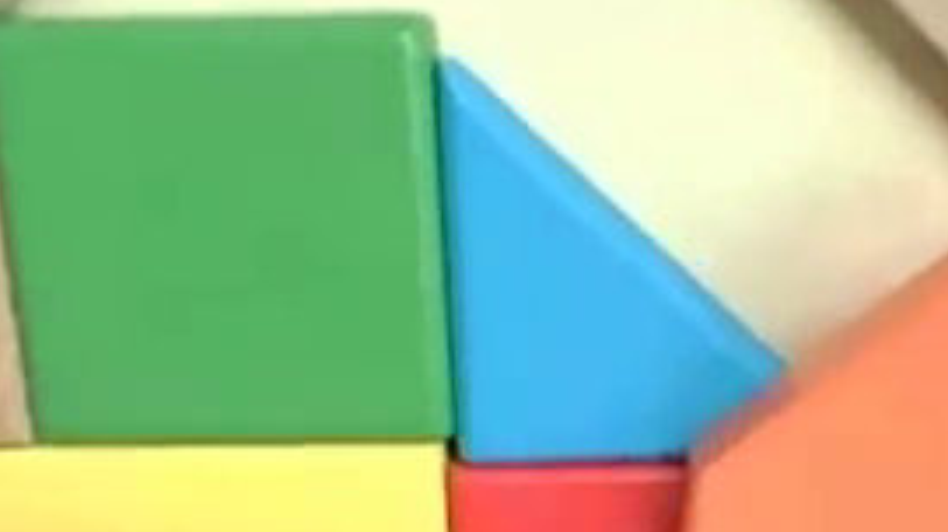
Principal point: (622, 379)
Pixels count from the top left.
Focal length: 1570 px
Identify the green square and give its position relative to the camera as x, y, z in mm, using the axes x right, y up, z backward. -> (-33, 16, -125)
